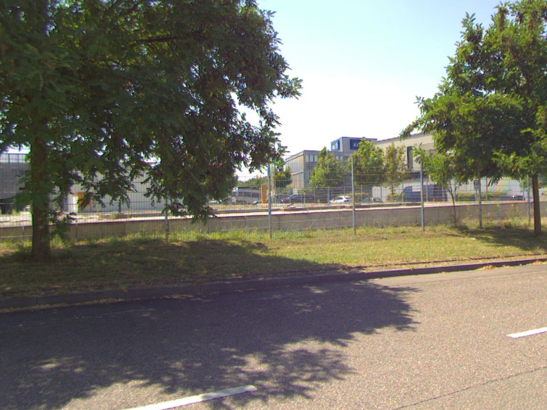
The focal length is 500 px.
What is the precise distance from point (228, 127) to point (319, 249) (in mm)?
3552

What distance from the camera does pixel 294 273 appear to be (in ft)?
28.2

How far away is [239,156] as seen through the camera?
992 centimetres

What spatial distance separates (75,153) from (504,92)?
1284cm

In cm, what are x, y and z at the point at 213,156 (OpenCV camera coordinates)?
(-114, -91, 984)

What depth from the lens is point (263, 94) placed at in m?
7.31

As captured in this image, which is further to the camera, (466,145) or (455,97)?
(455,97)

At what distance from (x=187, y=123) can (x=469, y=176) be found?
10.6 metres

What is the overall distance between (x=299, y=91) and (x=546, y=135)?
7788mm

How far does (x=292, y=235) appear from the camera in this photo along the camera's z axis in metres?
12.9

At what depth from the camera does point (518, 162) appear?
1177cm

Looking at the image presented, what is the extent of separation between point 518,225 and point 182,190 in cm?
1270

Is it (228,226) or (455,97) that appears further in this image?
(455,97)

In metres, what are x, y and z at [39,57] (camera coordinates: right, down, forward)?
(-2.67, -1.64, 6.06)

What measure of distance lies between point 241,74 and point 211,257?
3.96 m

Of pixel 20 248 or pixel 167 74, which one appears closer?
pixel 167 74

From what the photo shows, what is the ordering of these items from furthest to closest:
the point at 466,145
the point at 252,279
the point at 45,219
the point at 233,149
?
the point at 466,145 → the point at 233,149 → the point at 252,279 → the point at 45,219

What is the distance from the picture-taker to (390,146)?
5595 centimetres

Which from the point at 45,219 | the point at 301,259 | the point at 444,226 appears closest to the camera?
the point at 45,219

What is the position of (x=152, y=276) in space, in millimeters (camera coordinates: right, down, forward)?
(-1901, 1093, 8227)

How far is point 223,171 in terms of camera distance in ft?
31.4

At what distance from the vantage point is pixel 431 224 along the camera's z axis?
1621cm

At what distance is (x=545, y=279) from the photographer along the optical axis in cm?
866
